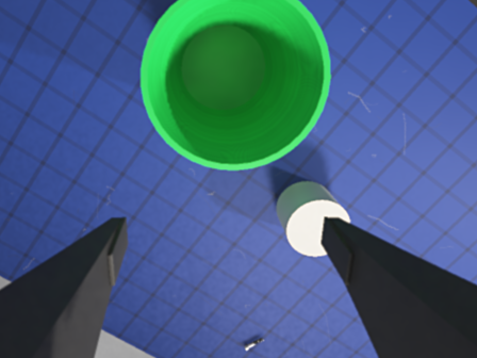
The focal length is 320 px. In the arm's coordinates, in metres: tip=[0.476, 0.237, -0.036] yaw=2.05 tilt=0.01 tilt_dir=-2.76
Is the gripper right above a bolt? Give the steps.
Bolt: at (252, 343)
Where the gripper would land: (215, 166)
Gap right in the picture ~ 0.042 m
Gap up in the picture ~ -0.202 m
Picture right, in the arm's axes = (cos(yaw), sin(yaw)) = (cos(2.05), sin(2.05)) = (-0.461, 0.887)
Picture up, in the arm's axes = (-sin(yaw), cos(yaw)) = (-0.887, -0.461)
Move = gap right * picture right + gap up * picture up = 0.042 * (-0.461, 0.887) + (-0.202) * (-0.887, -0.461) = (0.160, 0.130) m
Goal = tip + move = (0.476, 0.237) + (0.160, 0.130) = (0.636, 0.367) m
Length of the move = sqrt(0.160**2 + 0.130**2) = 0.206 m
Lined up (within 0.02 m)? 0.206 >= 0.02, so no
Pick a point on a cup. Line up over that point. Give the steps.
Cup: at (235, 74)
Where the gripper would land: (215, 166)
Gap right in the picture ~ 0.018 m
Gap up in the picture ~ 0.039 m
Picture right, in the arm's axes = (cos(yaw), sin(yaw)) = (cos(2.05), sin(2.05)) = (-0.461, 0.887)
Picture up, in the arm's axes = (-sin(yaw), cos(yaw)) = (-0.887, -0.461)
Move = gap right * picture right + gap up * picture up = 0.018 * (-0.461, 0.887) + 0.039 * (-0.887, -0.461) = (-0.043, -0.002) m
Goal = tip + move = (0.476, 0.237) + (-0.043, -0.002) = (0.433, 0.235) m
Length of the move = sqrt((-0.043)**2 + (-0.002)**2) = 0.043 m
Lined up before moving (within 0.02 m)? 0.043 >= 0.02, so no
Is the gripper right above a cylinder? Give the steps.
Cylinder: at (307, 215)
Where the gripper would land: (215, 166)
Gap right in the picture ~ 0.068 m
Gap up in the picture ~ -0.056 m
Picture right, in the arm's axes = (cos(yaw), sin(yaw)) = (cos(2.05), sin(2.05)) = (-0.461, 0.887)
Picture up, in the arm's axes = (-sin(yaw), cos(yaw)) = (-0.887, -0.461)
Move = gap right * picture right + gap up * picture up = 0.068 * (-0.461, 0.887) + (-0.056) * (-0.887, -0.461) = (0.018, 0.086) m
Goal = tip + move = (0.476, 0.237) + (0.018, 0.086) = (0.494, 0.323) m
Length of the move = sqrt(0.018**2 + 0.086**2) = 0.088 m
Lined up (within 0.02 m)? 0.088 >= 0.02, so no
